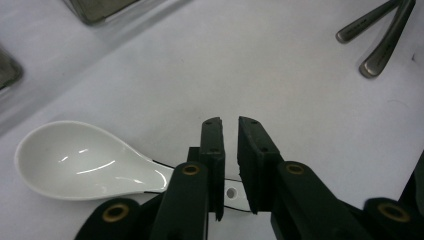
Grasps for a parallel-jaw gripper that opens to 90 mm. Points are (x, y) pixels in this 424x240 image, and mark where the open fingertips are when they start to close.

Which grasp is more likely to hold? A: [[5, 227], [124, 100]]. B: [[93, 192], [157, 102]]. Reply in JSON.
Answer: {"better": "A", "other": "slips"}

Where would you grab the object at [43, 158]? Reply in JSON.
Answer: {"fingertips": [[58, 226], [129, 124]]}

